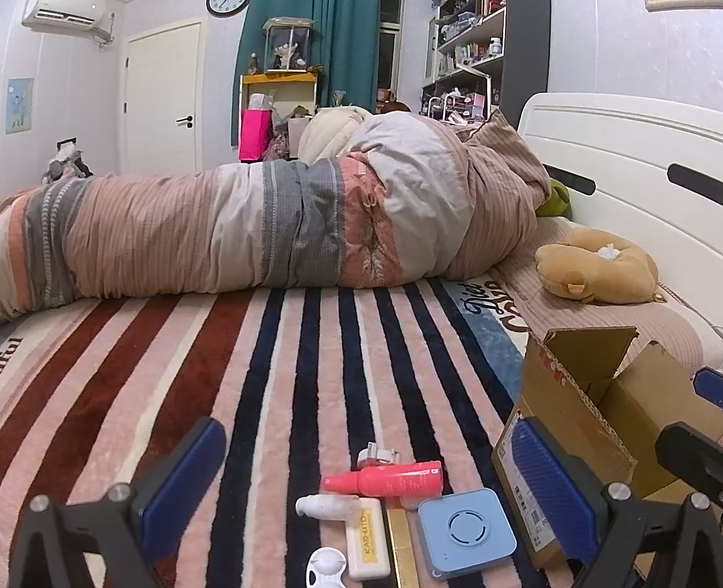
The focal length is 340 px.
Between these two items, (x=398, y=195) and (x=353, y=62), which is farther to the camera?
(x=353, y=62)

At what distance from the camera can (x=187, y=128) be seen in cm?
255.0

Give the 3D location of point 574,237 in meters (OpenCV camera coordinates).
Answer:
(0.511, -0.146, 0.697)

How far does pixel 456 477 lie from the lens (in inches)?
12.42

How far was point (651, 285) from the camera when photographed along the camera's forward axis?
51.6 cm

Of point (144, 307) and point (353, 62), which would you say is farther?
point (353, 62)

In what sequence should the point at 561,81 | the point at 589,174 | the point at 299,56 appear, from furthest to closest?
1. the point at 299,56
2. the point at 561,81
3. the point at 589,174

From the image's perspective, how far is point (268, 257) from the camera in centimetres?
60.4

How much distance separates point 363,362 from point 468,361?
165mm

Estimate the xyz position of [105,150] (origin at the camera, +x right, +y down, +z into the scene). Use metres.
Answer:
(-2.346, -1.371, 2.251)

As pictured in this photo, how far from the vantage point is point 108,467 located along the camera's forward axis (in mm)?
266

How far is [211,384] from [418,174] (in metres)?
0.492

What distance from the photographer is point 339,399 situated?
419mm

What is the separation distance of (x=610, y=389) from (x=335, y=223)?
20.60 inches

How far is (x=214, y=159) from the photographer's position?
2.731 meters

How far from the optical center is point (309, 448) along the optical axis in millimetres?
345

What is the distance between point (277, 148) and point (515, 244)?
2218 millimetres

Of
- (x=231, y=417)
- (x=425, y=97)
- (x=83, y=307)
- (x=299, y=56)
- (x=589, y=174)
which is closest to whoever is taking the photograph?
(x=231, y=417)

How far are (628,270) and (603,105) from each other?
70.5 centimetres

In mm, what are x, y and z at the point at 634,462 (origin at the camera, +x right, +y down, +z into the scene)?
(162, 96, 133)

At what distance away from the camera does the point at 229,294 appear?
64.8 centimetres

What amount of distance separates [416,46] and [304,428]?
10.357 ft

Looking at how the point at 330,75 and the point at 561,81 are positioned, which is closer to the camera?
the point at 561,81
